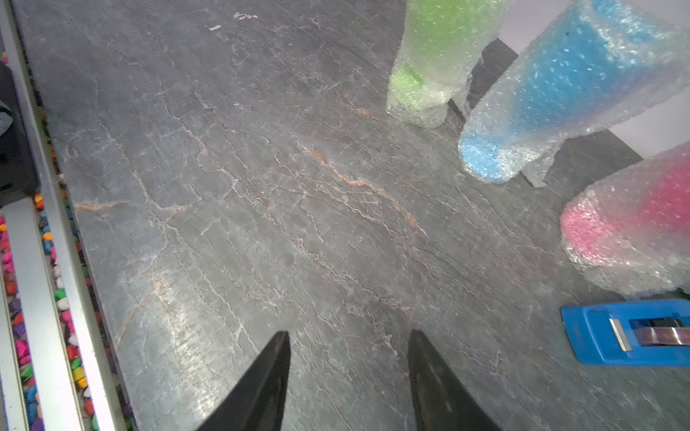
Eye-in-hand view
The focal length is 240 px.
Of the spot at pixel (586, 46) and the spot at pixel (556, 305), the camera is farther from the spot at pixel (556, 305).
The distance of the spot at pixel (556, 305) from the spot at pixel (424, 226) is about 166 millimeters.
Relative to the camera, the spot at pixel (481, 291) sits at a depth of 266 millimeters.
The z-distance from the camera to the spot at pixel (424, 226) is 289 millimeters.
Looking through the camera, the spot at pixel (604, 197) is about 277 millimeters away.
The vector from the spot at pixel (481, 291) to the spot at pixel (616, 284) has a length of 161 millimeters.
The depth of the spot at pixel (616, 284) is 276 millimeters.
